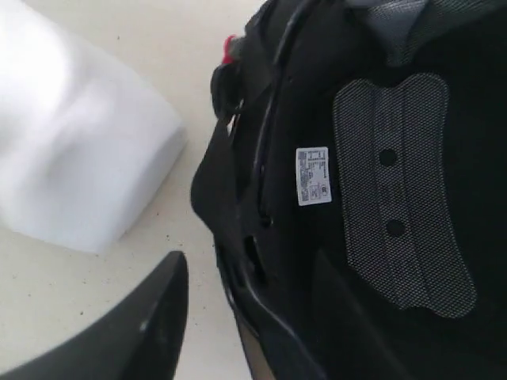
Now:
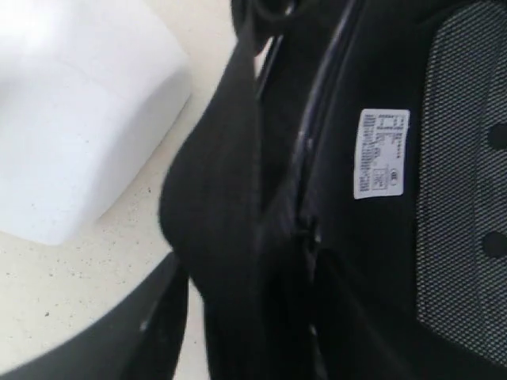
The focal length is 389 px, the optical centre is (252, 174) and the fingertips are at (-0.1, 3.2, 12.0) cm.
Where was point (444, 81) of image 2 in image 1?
[344, 127]
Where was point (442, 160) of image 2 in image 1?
[353, 176]
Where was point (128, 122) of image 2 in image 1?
[147, 164]
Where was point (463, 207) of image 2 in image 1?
[371, 205]
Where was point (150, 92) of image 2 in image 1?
[161, 144]
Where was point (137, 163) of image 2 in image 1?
[148, 195]
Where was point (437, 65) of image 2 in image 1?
[338, 118]
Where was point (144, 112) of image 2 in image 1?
[157, 156]
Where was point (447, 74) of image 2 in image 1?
[345, 122]
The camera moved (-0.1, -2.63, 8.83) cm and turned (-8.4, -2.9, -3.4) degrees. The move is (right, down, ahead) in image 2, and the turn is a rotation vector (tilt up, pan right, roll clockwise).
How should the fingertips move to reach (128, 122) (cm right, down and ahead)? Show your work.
Same point in image 1: (147, 164)
Lens distortion: small
With the camera's turn undone = (147, 164) rotated by (8.4, 2.9, 3.4) degrees = (169, 101)
Parallax in x = 169 - 128 = 41 px
Pixels from centre = 169 - 252 = -83 px
Depth = (focal length · move right - pixels from centre · move ahead) / parallax = (389 · (-0.1) - (-83) · 8.83) / 41 = (-38.9 - (-732.89)) / 41 = 693.99 / 41 = 16.9 cm
Right of the camera = (x - centre x) · depth / focal length = (128 - 252) · 16.9 / 389 = -5.4 cm
Down from the camera = (y - centre y) · depth / focal length = (122 - 174) · 16.9 / 389 = -2.3 cm
Offset = (right, down, depth) - fingertips = (-5.4, -2.3, 16.9) - (-0.1, 3.2, 12.0) = (-5.3, -5.5, 4.9) cm
Between the fingers? no
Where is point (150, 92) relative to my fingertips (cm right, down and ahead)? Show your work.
Same point in image 1: (161, 144)
Lens distortion: small
With the camera's turn undone = (161, 144) rotated by (8.4, 2.9, 3.4) degrees = (183, 81)
Parallax in x = 183 - 150 = 33 px
Pixels from centre = 183 - 252 = -69 px
Depth = (focal length · move right - pixels from centre · move ahead) / parallax = (389 · (-0.1) - (-69) · 8.83) / 33 = (-38.9 - (-609.27)) / 33 = 570.37 / 33 = 17.3 cm
Right of the camera = (x - centre x) · depth / focal length = (150 - 252) · 17.3 / 389 = -4.5 cm
Down from the camera = (y - centre y) · depth / focal length = (92 - 174) · 17.3 / 389 = -3.6 cm
Offset = (right, down, depth) - fingertips = (-4.5, -3.6, 17.3) - (-0.1, 3.2, 12.0) = (-4.4, -6.8, 5.3) cm
Between the fingers? no
